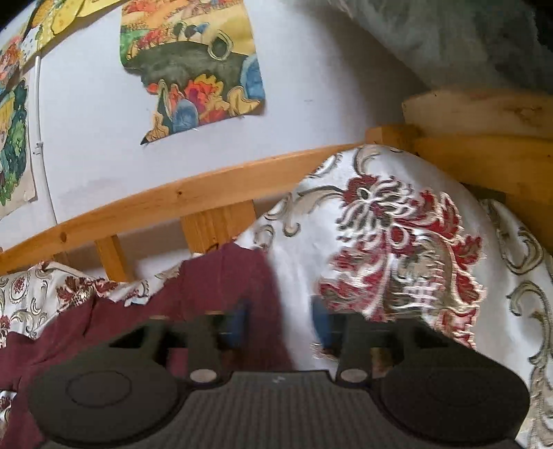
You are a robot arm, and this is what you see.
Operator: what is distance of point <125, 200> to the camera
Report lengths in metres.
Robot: Point <125, 200> sits 0.363 m from the camera.
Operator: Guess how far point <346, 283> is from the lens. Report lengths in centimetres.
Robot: In camera coordinates, point <346, 283> has a depth of 17.5 cm.
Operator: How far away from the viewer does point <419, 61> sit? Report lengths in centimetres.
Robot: The distance between the lens and point <419, 61> is 20.4 cm.
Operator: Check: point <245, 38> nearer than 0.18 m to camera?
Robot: nope
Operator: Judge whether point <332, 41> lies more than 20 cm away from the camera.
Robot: yep
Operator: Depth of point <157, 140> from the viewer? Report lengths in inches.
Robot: The estimated depth of point <157, 140> from the camera is 15.7 in.
